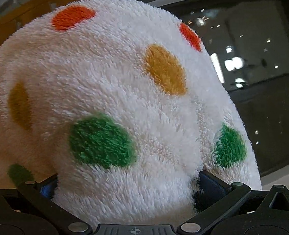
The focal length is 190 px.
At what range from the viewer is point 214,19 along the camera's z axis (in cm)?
109.7

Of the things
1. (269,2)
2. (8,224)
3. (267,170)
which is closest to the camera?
(8,224)

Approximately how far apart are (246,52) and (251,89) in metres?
0.262

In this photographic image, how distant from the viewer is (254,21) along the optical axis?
108.9cm

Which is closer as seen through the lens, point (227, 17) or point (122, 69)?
point (122, 69)

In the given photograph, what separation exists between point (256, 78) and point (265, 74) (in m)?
0.086

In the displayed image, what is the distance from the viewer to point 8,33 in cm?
39.2

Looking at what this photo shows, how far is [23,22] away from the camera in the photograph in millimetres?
395

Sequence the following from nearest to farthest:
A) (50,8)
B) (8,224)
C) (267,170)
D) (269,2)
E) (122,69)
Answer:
(8,224)
(122,69)
(50,8)
(269,2)
(267,170)

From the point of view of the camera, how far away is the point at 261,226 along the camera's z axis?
0.053 m

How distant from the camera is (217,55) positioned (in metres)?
1.143

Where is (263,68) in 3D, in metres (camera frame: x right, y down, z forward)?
(0.850, -0.355, 1.153)

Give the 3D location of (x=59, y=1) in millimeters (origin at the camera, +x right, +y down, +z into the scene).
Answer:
(-217, -307, 401)

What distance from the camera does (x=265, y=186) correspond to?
1.214m

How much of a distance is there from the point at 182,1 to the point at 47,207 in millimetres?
1317

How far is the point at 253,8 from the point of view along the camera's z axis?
106.7cm

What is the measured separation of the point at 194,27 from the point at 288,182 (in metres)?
1.380

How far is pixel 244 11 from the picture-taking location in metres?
1.076

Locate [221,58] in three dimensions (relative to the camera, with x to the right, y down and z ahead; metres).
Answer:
(0.505, -0.387, 1.147)

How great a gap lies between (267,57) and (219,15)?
459 millimetres

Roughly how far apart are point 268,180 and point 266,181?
22 millimetres

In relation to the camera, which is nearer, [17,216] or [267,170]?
[17,216]

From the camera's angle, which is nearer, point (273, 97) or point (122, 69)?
point (122, 69)
